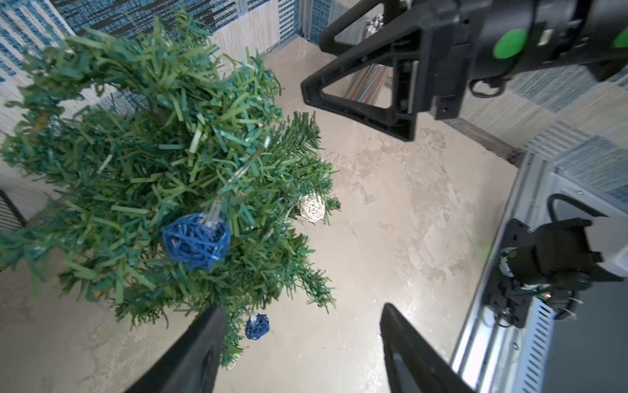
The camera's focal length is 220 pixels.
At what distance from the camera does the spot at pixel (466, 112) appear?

It's 60 centimetres away.

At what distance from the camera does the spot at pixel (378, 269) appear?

It's 42 centimetres away.

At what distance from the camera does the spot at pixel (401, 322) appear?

It's 8 centimetres away.

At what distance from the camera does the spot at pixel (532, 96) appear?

It's 49 centimetres away.

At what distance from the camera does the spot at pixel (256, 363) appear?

It's 35 centimetres away.

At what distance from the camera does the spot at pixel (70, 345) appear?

It's 34 centimetres away.

